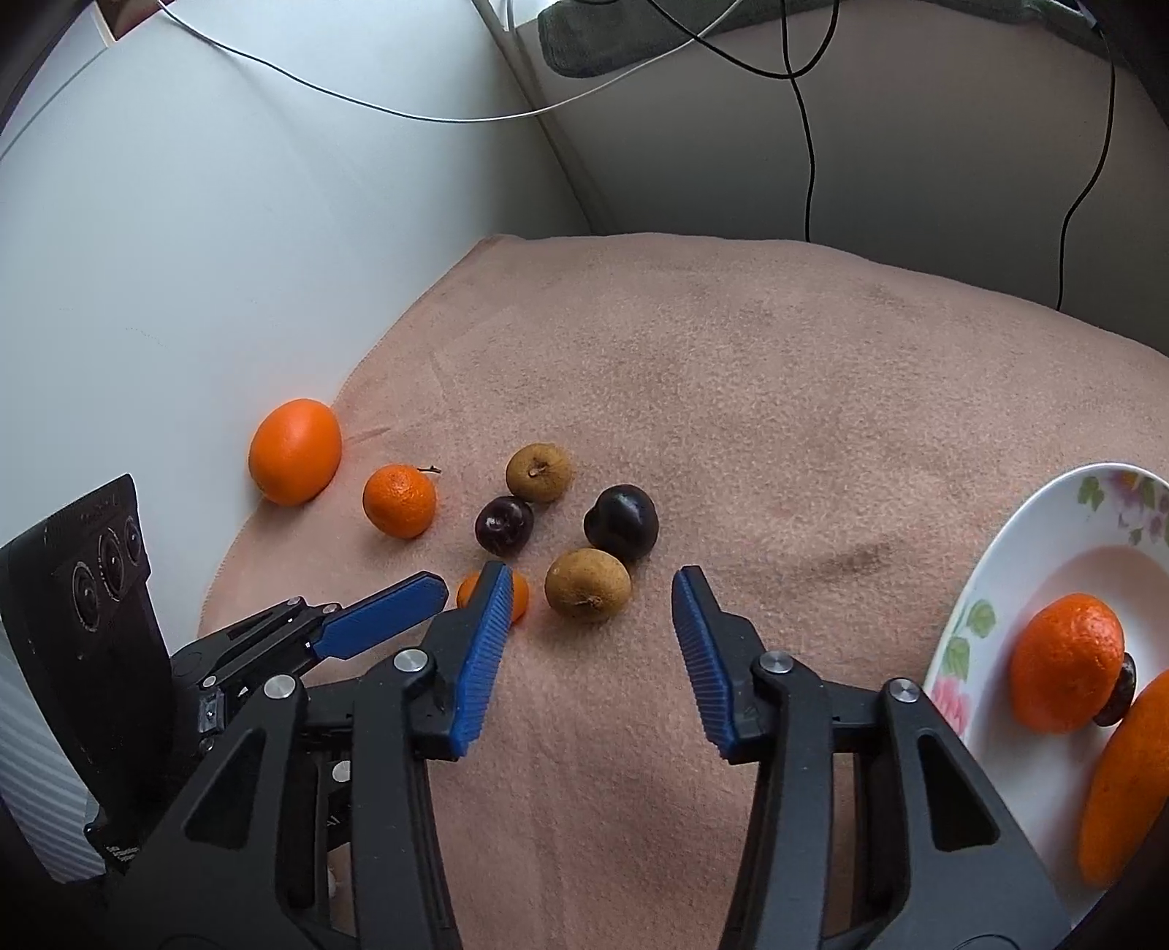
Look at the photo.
Which would more easily pass through a narrow gap, the brown kiwi-like fruit at (586, 585) or the big orange at (294, 457)?
A: the big orange
B: the brown kiwi-like fruit
B
To spot the big orange at (294, 457) near the beginning of an edge-to-edge sweep of the photo, should the sweep begin at the right or left edge?
A: left
B: right
A
To reach the big orange at (294, 457) starting at the brown kiwi-like fruit at (586, 585), which would be the wrong way to move in the image, left or right?
A: right
B: left
A
Suppose someone stood far beyond both objects, looking straight back toward the camera. Which would be farther from them, the brown kiwi-like fruit at (586, 585) or the big orange at (294, 457)?
A: the brown kiwi-like fruit
B: the big orange
A
Making a collage where they overlap and the real depth order is kept, which of the big orange at (294, 457) or the brown kiwi-like fruit at (586, 585) goes behind?
A: the brown kiwi-like fruit
B: the big orange
B
